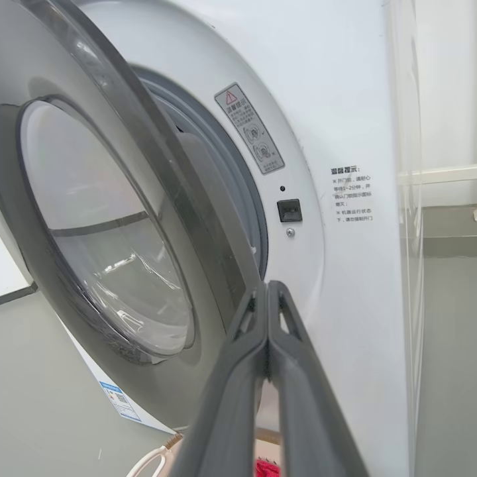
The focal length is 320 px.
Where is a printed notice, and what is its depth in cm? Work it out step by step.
Location: (232, 100)
Edges: (225, 89), (276, 169)
Apparent span = sqrt((276 - 225)^2 + (169 - 89)^2) = 95 px
True span ≈ 9.0 cm
Depth = focal length * true span / apparent span = 320 * 9.0 / 95 = 30.3 cm
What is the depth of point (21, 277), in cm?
143.6
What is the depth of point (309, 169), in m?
0.28
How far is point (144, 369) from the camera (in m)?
0.48
